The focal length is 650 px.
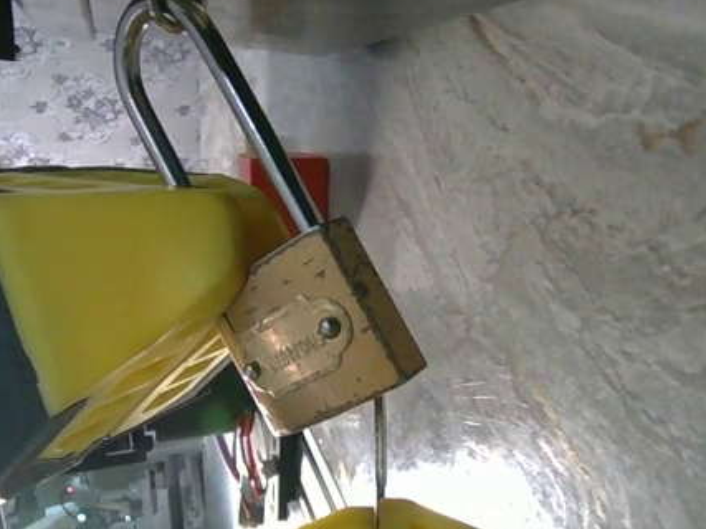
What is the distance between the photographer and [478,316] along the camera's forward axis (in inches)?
5.81

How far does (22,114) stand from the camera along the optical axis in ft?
1.964

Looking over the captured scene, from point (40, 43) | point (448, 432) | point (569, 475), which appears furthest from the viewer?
point (40, 43)

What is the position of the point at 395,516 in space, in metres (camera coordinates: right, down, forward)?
(0.006, 0.033, 0.083)

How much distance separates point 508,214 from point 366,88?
90mm

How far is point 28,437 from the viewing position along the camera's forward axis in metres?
0.083

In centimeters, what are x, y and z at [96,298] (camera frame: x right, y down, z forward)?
(-3.3, 0.4, 8.5)

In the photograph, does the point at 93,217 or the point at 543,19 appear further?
the point at 543,19

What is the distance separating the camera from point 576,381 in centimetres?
11.5

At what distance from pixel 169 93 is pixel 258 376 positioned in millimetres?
589

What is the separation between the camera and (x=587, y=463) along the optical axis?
113 millimetres

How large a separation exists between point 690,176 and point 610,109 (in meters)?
0.020

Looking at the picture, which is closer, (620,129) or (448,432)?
(620,129)

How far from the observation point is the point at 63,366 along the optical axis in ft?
0.270

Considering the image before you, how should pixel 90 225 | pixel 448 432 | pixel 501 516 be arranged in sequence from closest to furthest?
1. pixel 90 225
2. pixel 501 516
3. pixel 448 432

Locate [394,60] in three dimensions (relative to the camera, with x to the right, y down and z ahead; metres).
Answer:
(0.012, -0.058, 0.185)

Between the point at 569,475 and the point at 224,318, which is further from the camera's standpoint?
the point at 569,475

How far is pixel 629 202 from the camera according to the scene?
0.101 metres

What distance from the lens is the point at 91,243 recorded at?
8.5cm

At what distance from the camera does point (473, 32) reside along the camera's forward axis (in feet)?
0.471

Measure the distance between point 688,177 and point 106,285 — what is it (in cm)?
8.1

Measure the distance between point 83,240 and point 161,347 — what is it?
18mm

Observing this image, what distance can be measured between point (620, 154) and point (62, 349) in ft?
0.286
